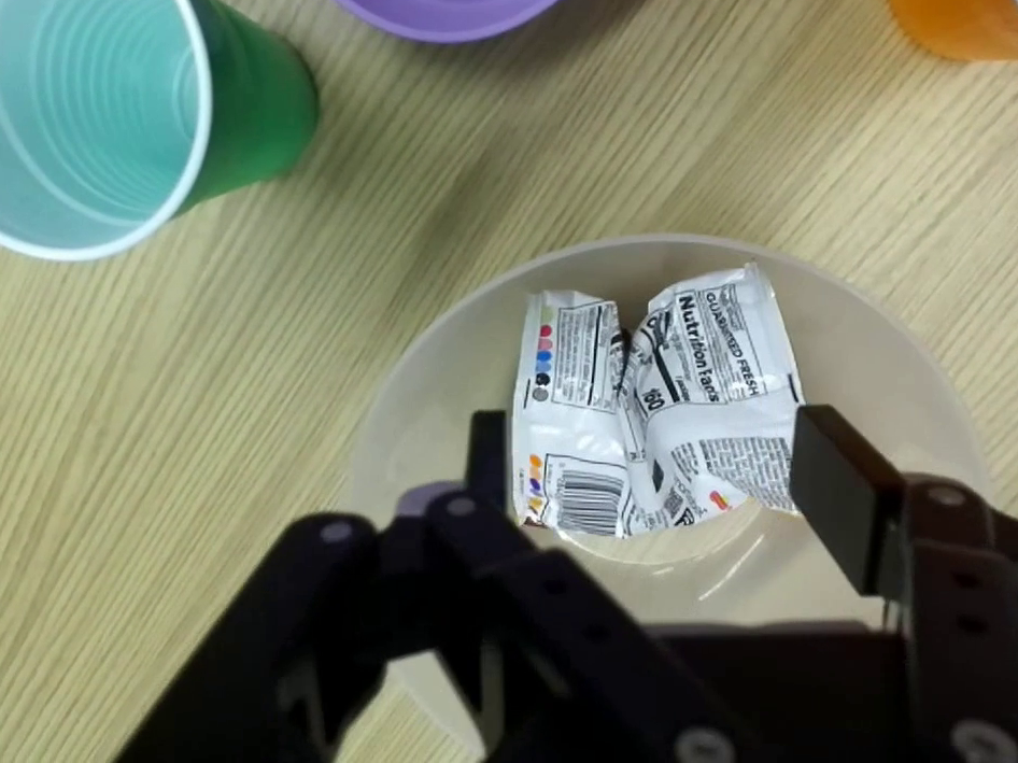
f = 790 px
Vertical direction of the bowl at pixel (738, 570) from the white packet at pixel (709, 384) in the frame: down
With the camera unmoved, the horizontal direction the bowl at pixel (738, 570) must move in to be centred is left.
